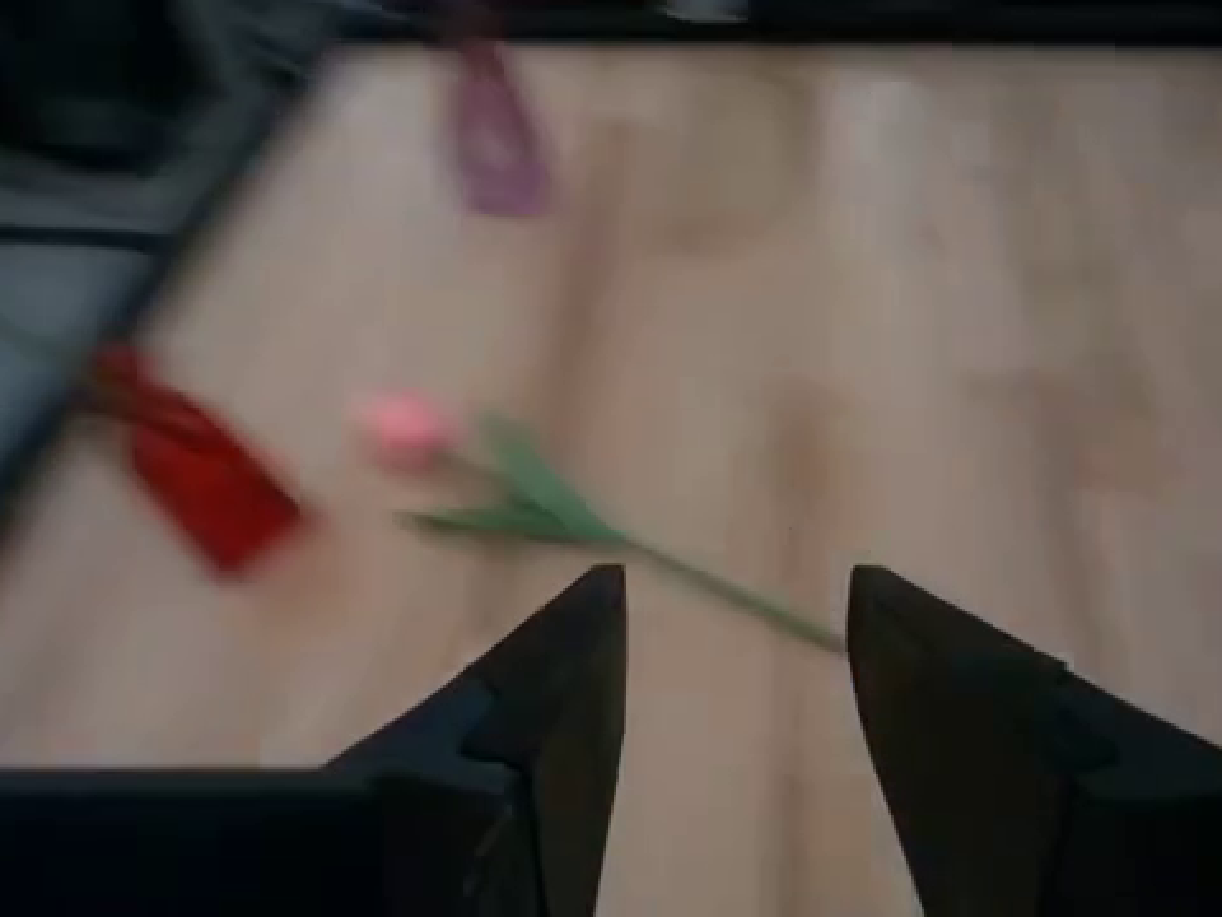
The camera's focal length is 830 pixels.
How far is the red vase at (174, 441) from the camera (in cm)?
37.0
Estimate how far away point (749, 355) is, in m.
0.458
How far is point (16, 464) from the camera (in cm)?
42.2
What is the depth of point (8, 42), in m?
1.874
